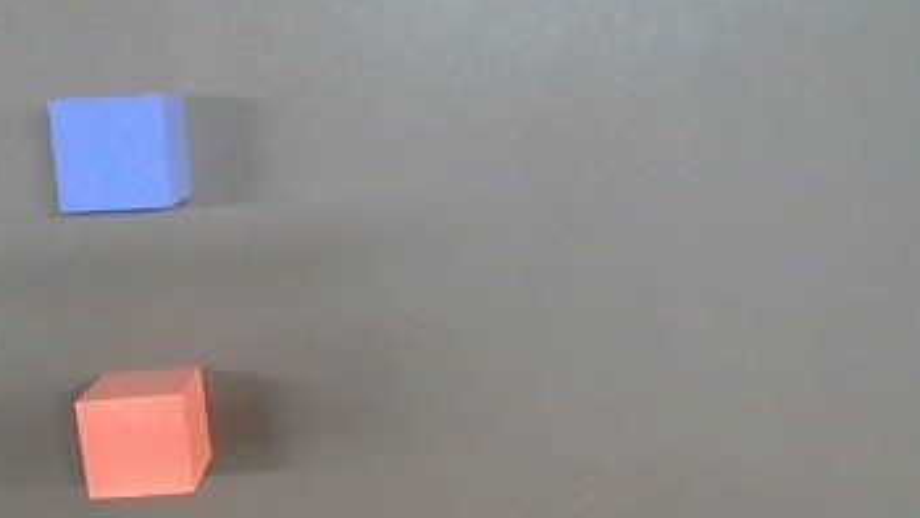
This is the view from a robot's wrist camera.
* **the blue block located at (x=122, y=151) distance to camera:** 551 millimeters
* **width of the orange block located at (x=145, y=435) in scene:** 73 millimeters
* **est. distance the orange block located at (x=145, y=435) to the blue block located at (x=122, y=151):** 162 millimeters
